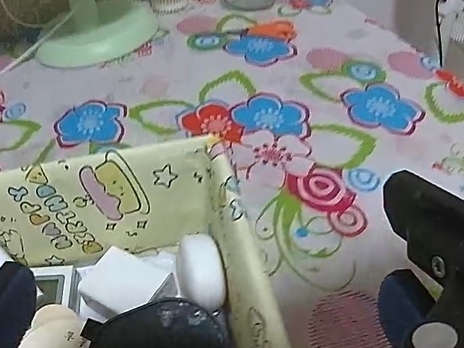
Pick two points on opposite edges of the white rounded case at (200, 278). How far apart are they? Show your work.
True size ~ 4.1 cm
Endpoints: (196, 234), (203, 307)
Apparent size = sqrt((203 - 196)**2 + (307 - 234)**2) = 73 px
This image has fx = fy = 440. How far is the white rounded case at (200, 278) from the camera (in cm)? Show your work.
Distance = focal length * true size / apparent size = 440 * 4.1 / 73 = 24.7 cm
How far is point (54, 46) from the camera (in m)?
0.530
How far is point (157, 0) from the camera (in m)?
0.616
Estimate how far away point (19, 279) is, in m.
0.101
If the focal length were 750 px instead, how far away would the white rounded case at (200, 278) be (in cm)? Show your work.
Distance = focal length * true size / apparent size = 750 * 4.1 / 73 = 42.1 cm
